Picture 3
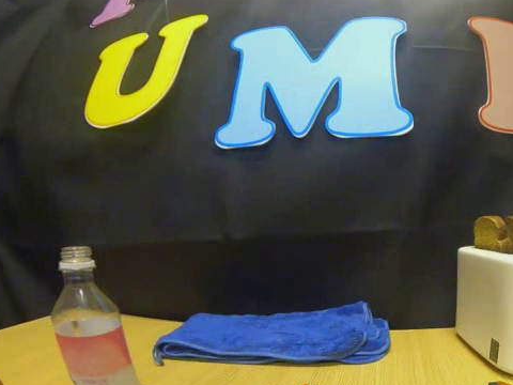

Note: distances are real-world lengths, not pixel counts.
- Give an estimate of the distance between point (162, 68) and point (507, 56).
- 71.0 cm
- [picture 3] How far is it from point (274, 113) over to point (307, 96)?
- 6.6 cm
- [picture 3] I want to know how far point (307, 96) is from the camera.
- 59.0 cm
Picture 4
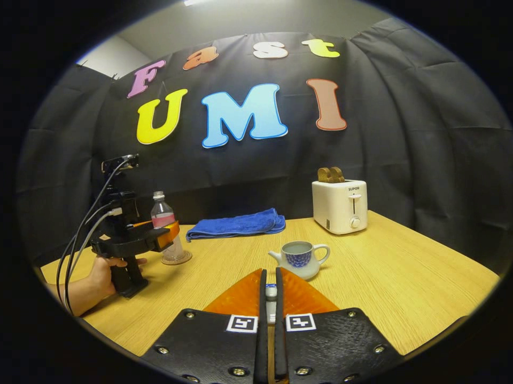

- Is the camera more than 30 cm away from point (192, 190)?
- yep
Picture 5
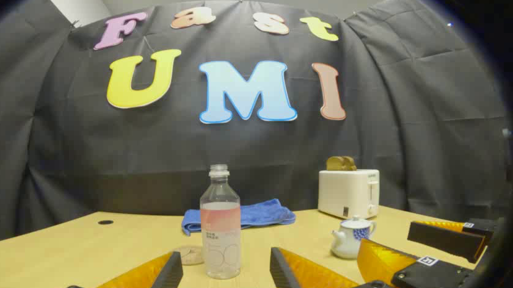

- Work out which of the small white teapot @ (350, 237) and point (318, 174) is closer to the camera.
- the small white teapot @ (350, 237)
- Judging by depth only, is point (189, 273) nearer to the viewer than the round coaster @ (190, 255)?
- yep
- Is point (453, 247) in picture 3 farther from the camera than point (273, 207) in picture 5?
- nope
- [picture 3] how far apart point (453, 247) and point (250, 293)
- 36.9 cm
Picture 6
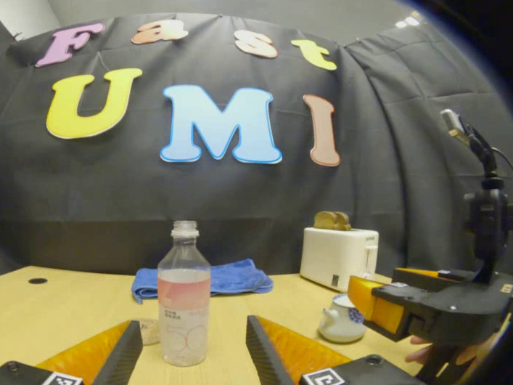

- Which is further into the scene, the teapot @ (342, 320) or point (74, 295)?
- point (74, 295)
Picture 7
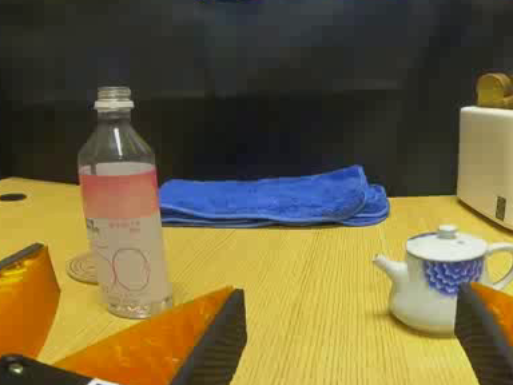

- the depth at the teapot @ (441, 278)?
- 26.4 cm
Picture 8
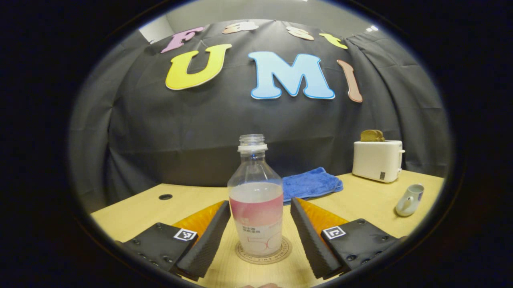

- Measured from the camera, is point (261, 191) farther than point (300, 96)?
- nope
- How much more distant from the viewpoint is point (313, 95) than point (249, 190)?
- 34.7 cm
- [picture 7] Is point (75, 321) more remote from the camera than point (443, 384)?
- yep
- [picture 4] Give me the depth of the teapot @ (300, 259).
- 25.7 cm
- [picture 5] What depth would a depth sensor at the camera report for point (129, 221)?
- 54.8 cm
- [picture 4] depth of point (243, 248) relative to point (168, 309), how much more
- 26.2 cm
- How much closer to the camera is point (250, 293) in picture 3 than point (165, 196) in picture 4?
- 12.0 cm
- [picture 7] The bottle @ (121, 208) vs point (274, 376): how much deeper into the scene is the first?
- 4.3 cm
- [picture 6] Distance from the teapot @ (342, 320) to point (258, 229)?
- 47.6 cm
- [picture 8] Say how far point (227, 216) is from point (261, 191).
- 6.1 cm
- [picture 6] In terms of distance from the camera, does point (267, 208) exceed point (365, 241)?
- yep
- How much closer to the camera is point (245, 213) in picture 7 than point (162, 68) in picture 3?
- 11.8 cm
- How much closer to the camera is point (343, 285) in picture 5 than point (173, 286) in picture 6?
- 14.7 cm
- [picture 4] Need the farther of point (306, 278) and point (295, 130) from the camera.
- point (295, 130)
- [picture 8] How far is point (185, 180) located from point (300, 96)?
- 62.1 cm
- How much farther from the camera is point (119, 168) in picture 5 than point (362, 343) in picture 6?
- 36.2 cm
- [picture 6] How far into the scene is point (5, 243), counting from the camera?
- 43.1 cm
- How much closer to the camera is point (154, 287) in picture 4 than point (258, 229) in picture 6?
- 49.1 cm
